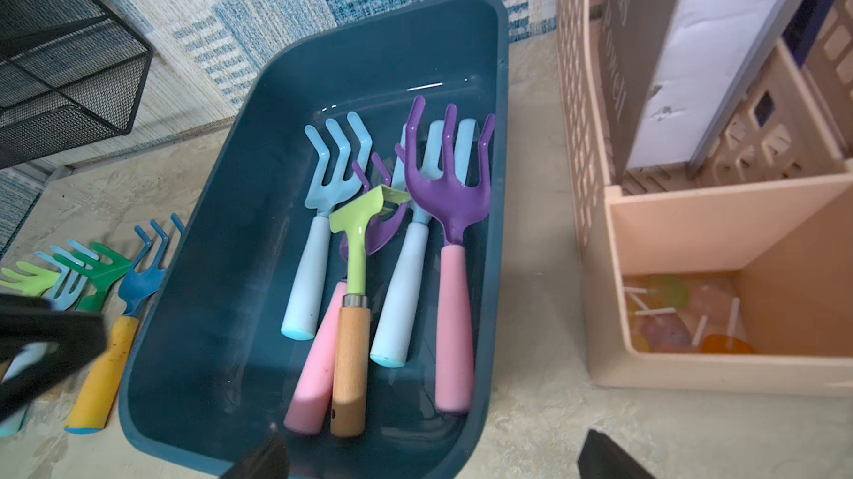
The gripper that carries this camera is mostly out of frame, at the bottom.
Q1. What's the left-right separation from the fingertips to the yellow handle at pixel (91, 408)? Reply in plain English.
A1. The side-to-side move that centers the gripper on the yellow handle at pixel (91, 408) is 31.9 cm to the left.

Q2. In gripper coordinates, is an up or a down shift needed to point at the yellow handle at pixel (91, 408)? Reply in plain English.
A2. In the gripper's frame, pointing straight at the yellow handle at pixel (91, 408) requires the gripper to move down.

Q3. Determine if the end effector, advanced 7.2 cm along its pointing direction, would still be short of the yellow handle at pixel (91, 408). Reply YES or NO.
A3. YES

